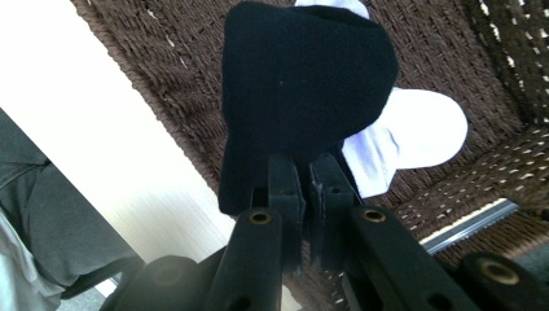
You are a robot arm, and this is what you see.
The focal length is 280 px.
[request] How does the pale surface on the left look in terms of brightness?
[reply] Very bright, nearly washed out
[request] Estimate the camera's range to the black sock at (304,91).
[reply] About 95mm.
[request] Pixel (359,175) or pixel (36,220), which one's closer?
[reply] Pixel (359,175).
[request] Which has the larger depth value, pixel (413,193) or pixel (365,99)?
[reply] Pixel (413,193).
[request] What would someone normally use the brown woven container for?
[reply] It is normally used to store or carry household items such as laundry.
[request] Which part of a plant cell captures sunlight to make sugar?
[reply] The chloroplast
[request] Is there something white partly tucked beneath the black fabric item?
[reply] Yes, there is
